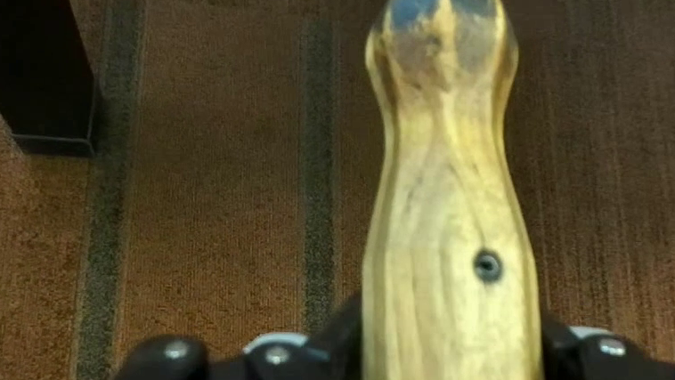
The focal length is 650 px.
<question>Work out how far pixel (613,302) is from the camera's viewpoint. In mm, please. Format: JSON</question>
<answer>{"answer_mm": 1089}</answer>
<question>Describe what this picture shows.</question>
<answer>A worn wooden handle with a metal fastener in it is seen close up above a brown striped carpet, with black gripper parts along the bottom and a black object at the upper left.</answer>
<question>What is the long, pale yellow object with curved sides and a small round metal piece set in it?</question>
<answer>It looks like a wooden handle.</answer>
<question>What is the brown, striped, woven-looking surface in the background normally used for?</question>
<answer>It looks like carpet, which is used to cover a floor.</answer>
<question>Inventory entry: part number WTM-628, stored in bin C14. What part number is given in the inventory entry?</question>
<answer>WTM-628</answer>
<question>Pixel (500,53) is less than 300mm from camera, true? Format: JSON</question>
<answer>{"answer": true}</answer>
<question>Does the yellow wooden handle at (443,303) sit beyond the 200mm mark from the camera? Format: JSON</question>
<answer>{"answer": false}</answer>
<question>In this picture, how far from the camera is pixel (231,198)? In mm, please. Format: JSON</question>
<answer>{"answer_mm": 1027}</answer>
